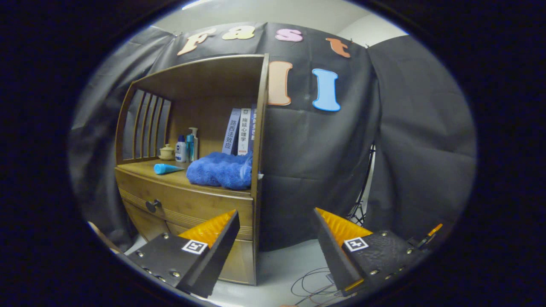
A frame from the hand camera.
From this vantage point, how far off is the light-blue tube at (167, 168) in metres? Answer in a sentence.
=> Looking through the camera, the light-blue tube at (167, 168) is about 0.334 meters away.
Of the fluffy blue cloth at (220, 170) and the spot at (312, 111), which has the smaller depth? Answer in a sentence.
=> Looking at the fluffy blue cloth at (220, 170) and the spot at (312, 111), what sits nearer the lens is the fluffy blue cloth at (220, 170).
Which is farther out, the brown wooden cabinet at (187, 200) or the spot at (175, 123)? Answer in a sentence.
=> Between the brown wooden cabinet at (187, 200) and the spot at (175, 123), the more distant from the lens is the spot at (175, 123).
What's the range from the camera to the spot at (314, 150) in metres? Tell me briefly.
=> The spot at (314, 150) sits 0.679 meters from the camera.
